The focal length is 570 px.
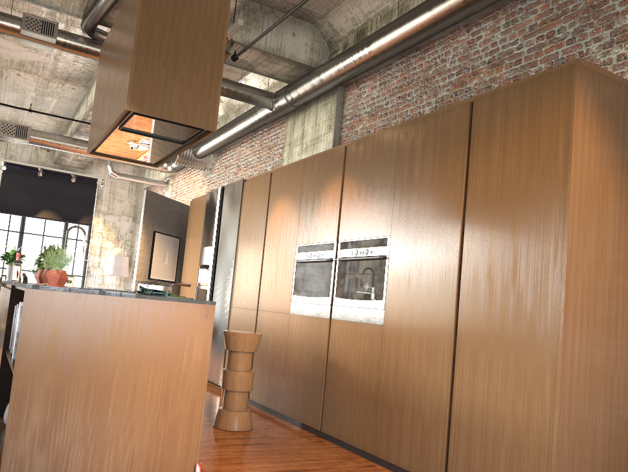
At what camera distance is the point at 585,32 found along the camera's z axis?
4794 millimetres

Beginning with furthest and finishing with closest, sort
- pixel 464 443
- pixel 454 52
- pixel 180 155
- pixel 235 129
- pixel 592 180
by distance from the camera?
pixel 180 155 → pixel 235 129 → pixel 454 52 → pixel 464 443 → pixel 592 180

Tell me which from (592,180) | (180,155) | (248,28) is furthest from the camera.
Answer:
(180,155)

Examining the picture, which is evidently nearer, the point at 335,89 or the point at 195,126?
the point at 195,126

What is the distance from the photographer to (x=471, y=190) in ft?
14.3

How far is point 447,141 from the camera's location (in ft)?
15.4

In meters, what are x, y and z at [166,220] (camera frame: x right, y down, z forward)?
(-2.83, -0.30, 11.00)

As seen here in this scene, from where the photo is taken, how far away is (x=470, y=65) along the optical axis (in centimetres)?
592

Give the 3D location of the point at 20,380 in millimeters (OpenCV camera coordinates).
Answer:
(-1797, 881, 3472)

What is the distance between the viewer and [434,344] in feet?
14.6

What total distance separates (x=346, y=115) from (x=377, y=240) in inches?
122

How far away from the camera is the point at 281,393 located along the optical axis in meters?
6.45

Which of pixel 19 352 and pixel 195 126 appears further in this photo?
pixel 195 126

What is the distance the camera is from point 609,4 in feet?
15.2

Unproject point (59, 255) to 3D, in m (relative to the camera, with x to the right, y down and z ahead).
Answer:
(-1.79, 0.14, 4.04)

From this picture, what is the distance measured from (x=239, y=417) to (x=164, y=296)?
6.41 feet

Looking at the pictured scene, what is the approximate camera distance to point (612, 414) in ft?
12.2

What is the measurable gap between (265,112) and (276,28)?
144 cm

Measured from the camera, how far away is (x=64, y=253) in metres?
4.05

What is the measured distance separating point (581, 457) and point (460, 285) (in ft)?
4.54

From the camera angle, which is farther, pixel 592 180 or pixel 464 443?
pixel 464 443

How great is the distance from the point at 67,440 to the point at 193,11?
3.09 meters

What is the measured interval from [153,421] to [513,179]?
299cm
